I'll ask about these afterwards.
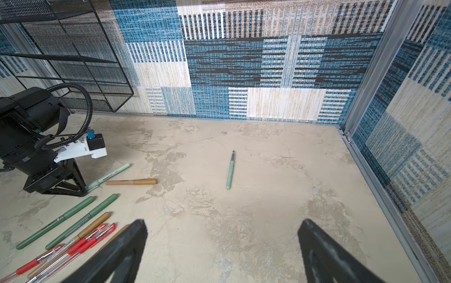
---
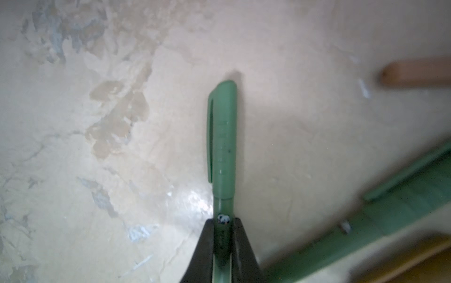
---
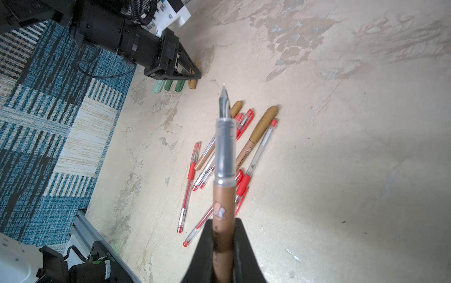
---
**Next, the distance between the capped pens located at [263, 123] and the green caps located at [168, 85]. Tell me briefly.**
That's roughly 307 mm.

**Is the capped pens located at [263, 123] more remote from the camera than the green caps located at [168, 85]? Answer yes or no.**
No

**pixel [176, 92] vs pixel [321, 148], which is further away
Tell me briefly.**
Pixel [176, 92] is the more distant one.

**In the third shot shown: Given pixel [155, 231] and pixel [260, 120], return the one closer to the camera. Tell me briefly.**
Pixel [260, 120].

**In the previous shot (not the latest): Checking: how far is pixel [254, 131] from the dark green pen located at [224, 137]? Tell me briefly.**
Somewhere around 20 mm.

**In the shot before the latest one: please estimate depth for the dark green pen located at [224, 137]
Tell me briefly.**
Roughly 83 mm.

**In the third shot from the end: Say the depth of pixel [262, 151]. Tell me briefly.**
That's 474 mm.

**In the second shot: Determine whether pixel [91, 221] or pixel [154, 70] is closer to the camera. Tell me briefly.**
Pixel [154, 70] sits closer.

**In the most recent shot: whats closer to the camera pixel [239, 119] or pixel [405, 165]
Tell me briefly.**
pixel [405, 165]

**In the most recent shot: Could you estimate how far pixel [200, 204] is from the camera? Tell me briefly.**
Pixel [200, 204] sits about 269 mm away.

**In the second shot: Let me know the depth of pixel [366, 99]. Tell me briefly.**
Looks like 78 mm.

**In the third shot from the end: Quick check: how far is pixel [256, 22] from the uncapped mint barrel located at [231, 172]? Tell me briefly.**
Estimated: 397 mm.

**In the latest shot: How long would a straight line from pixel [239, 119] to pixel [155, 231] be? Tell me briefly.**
Somewhere around 260 mm.

